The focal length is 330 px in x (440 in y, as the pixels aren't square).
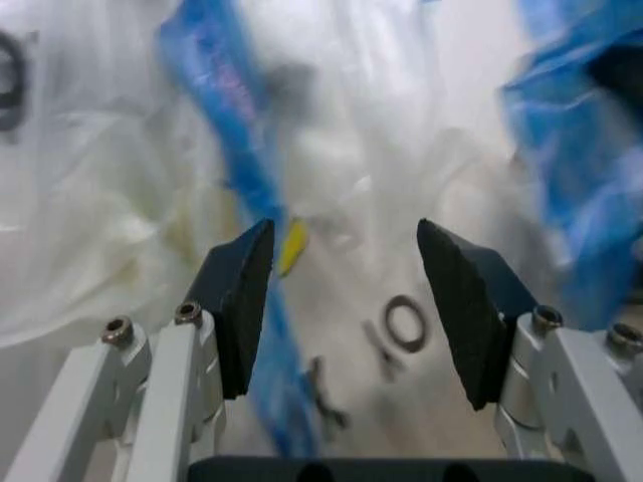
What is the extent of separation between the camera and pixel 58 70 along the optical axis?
17.8cm

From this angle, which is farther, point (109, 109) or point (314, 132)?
point (314, 132)

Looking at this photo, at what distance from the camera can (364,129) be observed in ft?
0.811

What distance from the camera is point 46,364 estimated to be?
0.216 metres

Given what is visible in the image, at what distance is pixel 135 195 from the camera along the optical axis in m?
0.215

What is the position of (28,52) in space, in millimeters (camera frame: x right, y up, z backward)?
(-152, 74, -170)

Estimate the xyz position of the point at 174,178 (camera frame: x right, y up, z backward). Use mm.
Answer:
(-100, 32, -224)

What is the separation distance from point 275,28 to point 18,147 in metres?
0.160

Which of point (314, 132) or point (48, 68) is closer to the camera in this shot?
point (48, 68)

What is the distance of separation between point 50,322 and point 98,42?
0.448 ft

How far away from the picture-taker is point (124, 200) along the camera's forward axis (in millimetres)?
213

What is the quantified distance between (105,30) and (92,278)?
117 millimetres

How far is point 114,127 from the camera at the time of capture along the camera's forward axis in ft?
0.652

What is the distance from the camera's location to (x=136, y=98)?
0.200m

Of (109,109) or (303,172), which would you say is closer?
(109,109)

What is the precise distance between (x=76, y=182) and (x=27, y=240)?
0.122ft

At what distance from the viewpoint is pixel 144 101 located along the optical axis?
0.203 meters

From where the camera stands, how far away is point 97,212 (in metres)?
0.207

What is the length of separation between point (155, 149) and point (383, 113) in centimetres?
16.4

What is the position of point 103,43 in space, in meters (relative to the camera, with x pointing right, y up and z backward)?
(-0.123, 0.084, -0.185)

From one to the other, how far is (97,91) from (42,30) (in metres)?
0.030
